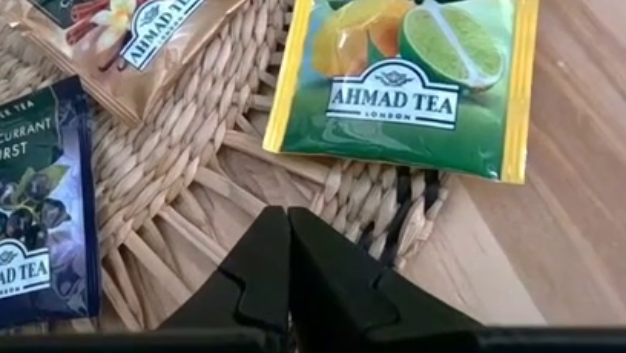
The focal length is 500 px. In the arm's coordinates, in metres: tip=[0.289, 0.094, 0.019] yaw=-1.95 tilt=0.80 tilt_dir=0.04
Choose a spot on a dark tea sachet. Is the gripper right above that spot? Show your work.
Dark tea sachet: at (16, 149)
Where the gripper would land: (315, 242)
Error right in the image ≈ -0.097 m
Error up in the image ≈ 0.033 m
Image right, in the arm's axes = (cos(yaw), sin(yaw)) = (cos(-1.95), sin(-1.95)) = (-0.370, -0.929)
Image up, in the arm's axes = (-sin(yaw), cos(yaw)) = (0.929, -0.370)
Move = error right × image right + error up × image up = -0.097 × (-0.370, -0.929) + 0.033 × (0.929, -0.370) = (0.067, 0.078) m
New position = tip + move = (0.289, 0.094) + (0.067, 0.078) = (0.356, 0.172) m
Distance to move = √(0.067² + 0.078²) = 0.103 m
Lined up (within 0.02 m)? 0.103 ≥ 0.02, so no
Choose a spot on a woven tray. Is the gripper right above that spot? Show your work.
Woven tray: at (191, 178)
Where the gripper would land: (315, 242)
Error right in the image ≈ -0.036 m
Error up in the image ≈ 0.020 m
Image right, in the arm's axes = (cos(yaw), sin(yaw)) = (cos(-1.95), sin(-1.95)) = (-0.370, -0.929)
Image up, in the arm's axes = (-sin(yaw), cos(yaw)) = (0.929, -0.370)
Move = error right × image right + error up × image up = -0.036 × (-0.370, -0.929) + 0.020 × (0.929, -0.370) = (0.032, 0.026) m
New position = tip + move = (0.289, 0.094) + (0.032, 0.026) = (0.321, 0.120) m
Distance to move = √(0.032² + 0.026²) = 0.041 m
Lined up (within 0.02 m)? 0.041 ≥ 0.02, so no
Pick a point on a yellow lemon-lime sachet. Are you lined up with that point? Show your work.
Yellow lemon-lime sachet: at (405, 80)
Where the gripper would land: (315, 242)
Error right in the image ≈ 0.027 m
Error up in the image ≈ 0.039 m
Image right, in the arm's axes = (cos(yaw), sin(yaw)) = (cos(-1.95), sin(-1.95)) = (-0.370, -0.929)
Image up, in the arm's axes = (-sin(yaw), cos(yaw)) = (0.929, -0.370)
Move = error right × image right + error up × image up = 0.027 × (-0.370, -0.929) + 0.039 × (0.929, -0.370) = (0.026, -0.040) m
New position = tip + move = (0.289, 0.094) + (0.026, -0.040) = (0.315, 0.054) m
Distance to move = √(0.026² + (-0.040)²) = 0.048 m
Lined up (within 0.02 m)? 0.048 ≥ 0.02, so no
